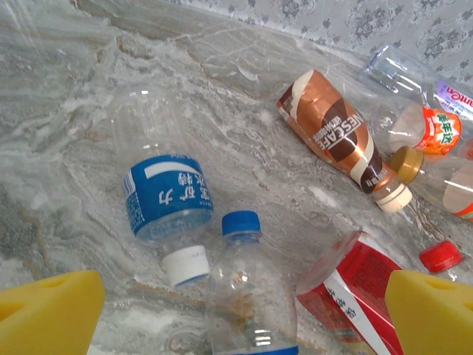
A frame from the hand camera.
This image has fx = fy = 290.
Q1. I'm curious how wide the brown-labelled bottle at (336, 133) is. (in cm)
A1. ~4.9 cm

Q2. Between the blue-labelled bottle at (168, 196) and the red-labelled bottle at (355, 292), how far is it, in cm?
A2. ~14.0 cm

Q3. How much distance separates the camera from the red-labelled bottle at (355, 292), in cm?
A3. ~19.0 cm

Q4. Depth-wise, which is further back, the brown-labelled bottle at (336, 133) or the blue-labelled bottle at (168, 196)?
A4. the brown-labelled bottle

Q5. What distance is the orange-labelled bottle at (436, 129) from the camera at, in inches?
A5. ~11.9 in

